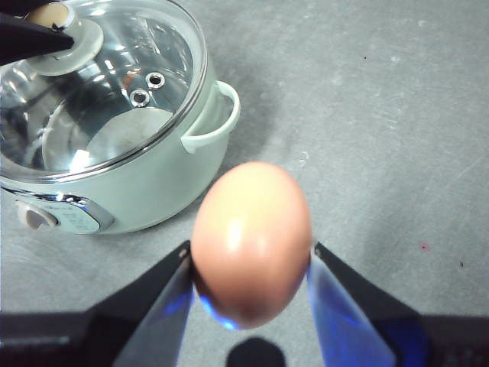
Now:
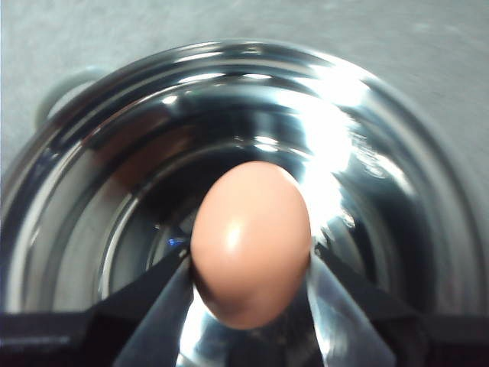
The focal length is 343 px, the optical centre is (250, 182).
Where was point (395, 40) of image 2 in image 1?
[189, 11]
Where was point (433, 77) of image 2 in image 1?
[216, 22]
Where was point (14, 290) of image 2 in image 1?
out of view
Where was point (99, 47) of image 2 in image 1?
out of view
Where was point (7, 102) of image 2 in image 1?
out of view
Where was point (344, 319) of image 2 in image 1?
on the gripper
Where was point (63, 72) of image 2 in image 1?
out of view
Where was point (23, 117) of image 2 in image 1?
out of view
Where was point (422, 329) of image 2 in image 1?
on the gripper
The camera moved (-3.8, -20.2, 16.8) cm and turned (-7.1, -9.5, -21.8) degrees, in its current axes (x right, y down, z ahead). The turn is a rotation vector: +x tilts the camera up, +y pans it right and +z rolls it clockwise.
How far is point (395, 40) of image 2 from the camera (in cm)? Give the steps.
In image 1: (189, 11)
Lens distortion: small
Without the rotation = (189, 11) rotated by (7.1, 9.5, 21.8) degrees = (324, -46)
Shift in y = -46 − 40 = -86 px
Pixels from centre = -46 − 182 = -228 px
Depth = (focal length × move down − pixels from centre × move ahead) / shift = (343 × (-20.2) − (-228) × 16.8) / (-86) = (-6928.6 − (-3830.4)) / (-86) = -3098.2 / (-86) = 36.0 cm
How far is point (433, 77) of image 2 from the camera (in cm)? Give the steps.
In image 1: (216, 22)
Lens distortion: small
Without the rotation = (216, 22) rotated by (7.1, 9.5, 21.8) degrees = (347, -25)
Shift in y = -25 − 77 = -102 px
Pixels from centre = -25 − 182 = -207 px
Depth = (focal length × move down − pixels from centre × move ahead) / shift = (343 × (-20.2) − (-207) × 16.8) / (-102) = (-6928.6 − (-3477.6)) / (-102) = -3451 / (-102) = 33.8 cm
